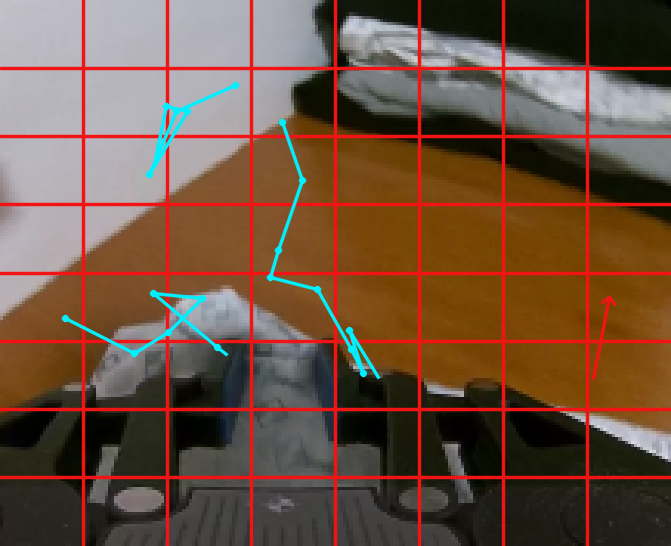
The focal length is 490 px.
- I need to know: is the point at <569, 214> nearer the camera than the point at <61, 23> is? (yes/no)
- no
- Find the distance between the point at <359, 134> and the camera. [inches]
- approx. 12.6 in
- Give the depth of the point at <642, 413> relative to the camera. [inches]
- approx. 6.2 in
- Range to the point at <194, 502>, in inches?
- approx. 2.4 in
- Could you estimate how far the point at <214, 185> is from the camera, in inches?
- approx. 10.5 in
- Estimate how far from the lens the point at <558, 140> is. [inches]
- approx. 10.8 in
